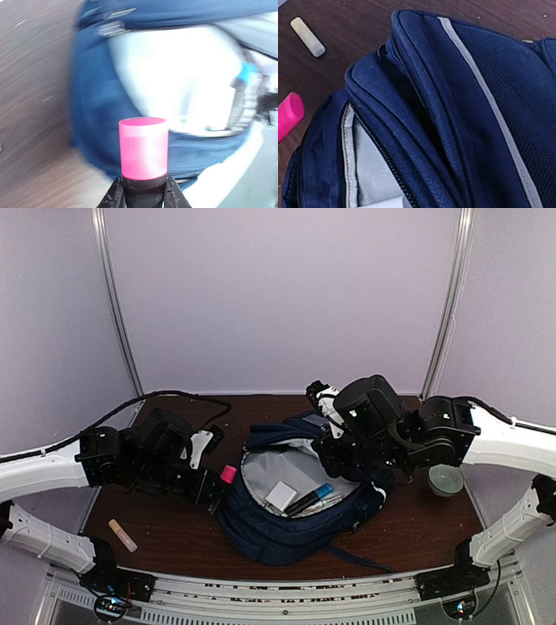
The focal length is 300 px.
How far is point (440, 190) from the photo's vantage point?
0.086 m

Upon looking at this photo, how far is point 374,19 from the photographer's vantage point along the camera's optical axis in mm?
530

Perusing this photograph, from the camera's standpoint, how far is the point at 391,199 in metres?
0.222

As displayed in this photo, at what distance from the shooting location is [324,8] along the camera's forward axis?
1.879 ft

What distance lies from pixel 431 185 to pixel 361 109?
47 mm

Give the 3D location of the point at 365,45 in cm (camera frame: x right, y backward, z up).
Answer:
(-9.1, -50.1, 10.0)

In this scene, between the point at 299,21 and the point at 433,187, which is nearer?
the point at 433,187

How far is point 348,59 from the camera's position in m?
0.492

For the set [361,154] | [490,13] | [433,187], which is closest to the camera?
[433,187]

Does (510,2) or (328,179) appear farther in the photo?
(510,2)

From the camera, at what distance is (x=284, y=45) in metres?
0.537

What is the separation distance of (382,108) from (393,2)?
1.565 feet

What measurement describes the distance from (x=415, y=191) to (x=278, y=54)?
52.8 centimetres

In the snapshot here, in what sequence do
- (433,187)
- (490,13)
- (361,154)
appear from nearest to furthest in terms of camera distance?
(433,187), (361,154), (490,13)

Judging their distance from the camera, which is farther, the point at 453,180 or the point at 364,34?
the point at 364,34

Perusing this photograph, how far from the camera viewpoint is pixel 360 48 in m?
0.500

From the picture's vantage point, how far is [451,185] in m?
0.088

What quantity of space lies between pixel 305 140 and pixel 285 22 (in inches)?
15.49

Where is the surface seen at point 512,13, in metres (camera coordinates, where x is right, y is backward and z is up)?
(0.169, -0.494, 0.165)

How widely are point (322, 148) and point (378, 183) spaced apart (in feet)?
0.225

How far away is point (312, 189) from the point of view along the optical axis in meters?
0.265

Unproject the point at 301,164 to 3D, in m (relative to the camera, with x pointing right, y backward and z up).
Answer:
(-0.119, -0.282, -0.060)
